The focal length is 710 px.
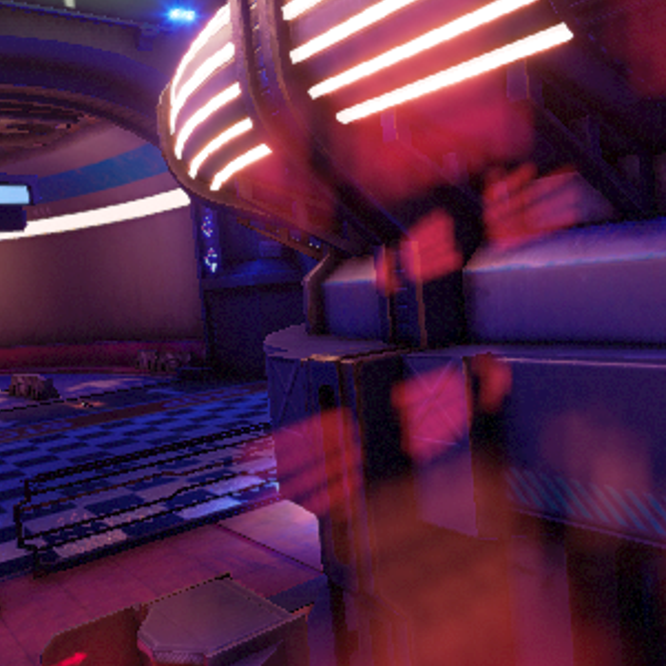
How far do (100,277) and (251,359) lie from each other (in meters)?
15.5

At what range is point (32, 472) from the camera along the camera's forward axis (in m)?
16.6

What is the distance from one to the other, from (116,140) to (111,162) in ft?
9.19

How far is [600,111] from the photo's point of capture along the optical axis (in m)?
2.39

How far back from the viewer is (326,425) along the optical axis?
3.21 meters

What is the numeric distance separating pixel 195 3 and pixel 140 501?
816 inches

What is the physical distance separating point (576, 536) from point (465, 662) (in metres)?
0.80

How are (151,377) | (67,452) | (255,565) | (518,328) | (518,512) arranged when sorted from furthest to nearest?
1. (151,377)
2. (67,452)
3. (255,565)
4. (518,328)
5. (518,512)

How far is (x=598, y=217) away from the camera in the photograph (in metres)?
2.84

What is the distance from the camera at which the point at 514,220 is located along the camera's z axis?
3128 millimetres

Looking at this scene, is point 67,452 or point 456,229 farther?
point 67,452

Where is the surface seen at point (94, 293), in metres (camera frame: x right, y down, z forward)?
(-12.81, -2.25, 41.37)

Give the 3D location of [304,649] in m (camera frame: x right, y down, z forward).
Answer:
(-0.10, 1.32, 3.02)

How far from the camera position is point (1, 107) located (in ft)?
94.5

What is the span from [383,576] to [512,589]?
830 mm

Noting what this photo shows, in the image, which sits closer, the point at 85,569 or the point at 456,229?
the point at 456,229

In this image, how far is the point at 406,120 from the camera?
2771mm

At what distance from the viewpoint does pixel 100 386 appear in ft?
105

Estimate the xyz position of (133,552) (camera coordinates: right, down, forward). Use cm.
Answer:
(-256, 291, 998)

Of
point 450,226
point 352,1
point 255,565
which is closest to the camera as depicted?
point 352,1

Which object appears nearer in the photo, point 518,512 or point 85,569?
point 518,512

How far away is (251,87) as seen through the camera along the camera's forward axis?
117 inches

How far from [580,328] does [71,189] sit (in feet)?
134
